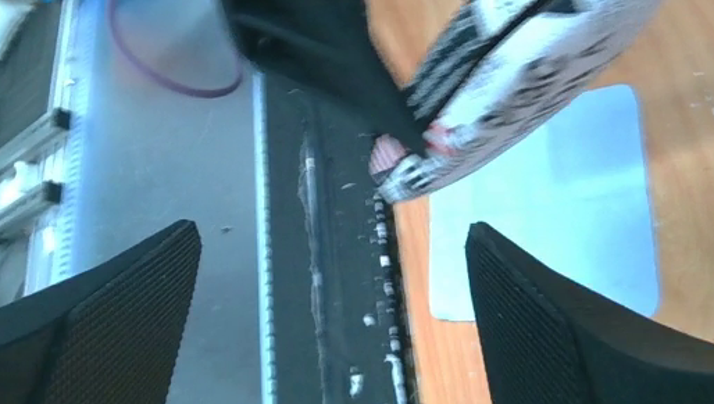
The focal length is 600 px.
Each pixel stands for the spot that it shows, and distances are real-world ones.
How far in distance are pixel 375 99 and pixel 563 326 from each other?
0.11 meters

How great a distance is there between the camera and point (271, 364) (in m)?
0.47

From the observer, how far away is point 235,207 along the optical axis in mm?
547

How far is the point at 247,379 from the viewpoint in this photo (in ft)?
1.60

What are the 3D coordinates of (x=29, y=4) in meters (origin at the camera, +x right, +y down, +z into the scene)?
(-1.906, -1.149, 3.376)

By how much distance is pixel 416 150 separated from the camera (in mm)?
186

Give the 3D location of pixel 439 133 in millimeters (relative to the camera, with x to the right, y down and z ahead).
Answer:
(24, -20, 175)

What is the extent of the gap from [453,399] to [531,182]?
14.1 cm

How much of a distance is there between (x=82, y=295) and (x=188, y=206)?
515mm

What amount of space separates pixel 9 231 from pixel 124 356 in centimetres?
86.9

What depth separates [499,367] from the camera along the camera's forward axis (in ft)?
0.40

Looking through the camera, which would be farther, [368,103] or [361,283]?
[361,283]

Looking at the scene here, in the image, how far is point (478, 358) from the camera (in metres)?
0.37

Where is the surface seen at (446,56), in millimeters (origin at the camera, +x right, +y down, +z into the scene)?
(24, -39, 158)

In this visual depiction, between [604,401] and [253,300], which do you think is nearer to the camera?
[604,401]

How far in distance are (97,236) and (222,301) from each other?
0.845 ft

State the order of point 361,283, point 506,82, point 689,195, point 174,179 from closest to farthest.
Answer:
point 506,82 → point 689,195 → point 361,283 → point 174,179

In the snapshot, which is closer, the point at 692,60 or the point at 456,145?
the point at 456,145

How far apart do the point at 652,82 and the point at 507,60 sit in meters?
0.25

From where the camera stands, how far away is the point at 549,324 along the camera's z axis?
9.0 centimetres

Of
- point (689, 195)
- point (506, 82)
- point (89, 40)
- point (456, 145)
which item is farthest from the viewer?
point (89, 40)

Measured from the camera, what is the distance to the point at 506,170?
38.4cm

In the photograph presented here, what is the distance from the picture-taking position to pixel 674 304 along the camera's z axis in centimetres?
30.8
